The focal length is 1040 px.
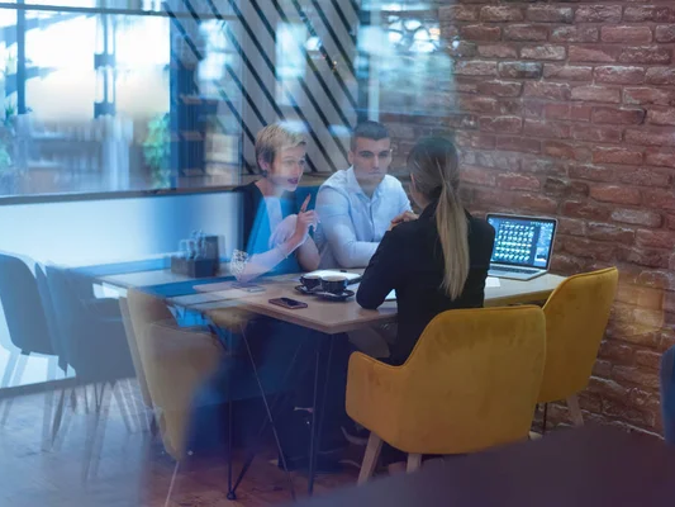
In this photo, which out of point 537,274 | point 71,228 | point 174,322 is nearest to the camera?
point 71,228

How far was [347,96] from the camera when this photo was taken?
3.59 m

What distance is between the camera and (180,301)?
10.4 feet

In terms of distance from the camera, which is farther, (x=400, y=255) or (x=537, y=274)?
(x=537, y=274)

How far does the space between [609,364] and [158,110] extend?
89.8 inches

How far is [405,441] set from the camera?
297 cm

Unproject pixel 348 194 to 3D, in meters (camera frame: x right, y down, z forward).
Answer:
(0.04, -0.22, 3.82)

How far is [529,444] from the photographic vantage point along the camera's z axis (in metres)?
1.42

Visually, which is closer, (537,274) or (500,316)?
(500,316)

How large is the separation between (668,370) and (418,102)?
2.15 meters

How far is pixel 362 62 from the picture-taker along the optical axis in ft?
12.2

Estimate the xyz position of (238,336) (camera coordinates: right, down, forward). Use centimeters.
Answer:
(-33, 28, 352)

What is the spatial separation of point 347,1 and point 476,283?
3.44 feet

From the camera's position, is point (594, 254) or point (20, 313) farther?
point (594, 254)

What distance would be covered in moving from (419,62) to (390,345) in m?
1.23

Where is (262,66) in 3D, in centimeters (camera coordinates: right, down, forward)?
(-22, -54, 302)

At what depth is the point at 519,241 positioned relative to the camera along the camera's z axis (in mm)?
4011

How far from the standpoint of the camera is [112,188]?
2.64 m

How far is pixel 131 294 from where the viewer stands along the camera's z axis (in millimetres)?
2953

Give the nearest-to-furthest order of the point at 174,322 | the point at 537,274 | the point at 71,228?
the point at 71,228 → the point at 174,322 → the point at 537,274

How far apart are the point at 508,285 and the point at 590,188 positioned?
2.21ft

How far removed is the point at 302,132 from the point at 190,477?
3.98ft

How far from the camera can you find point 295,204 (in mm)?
3474
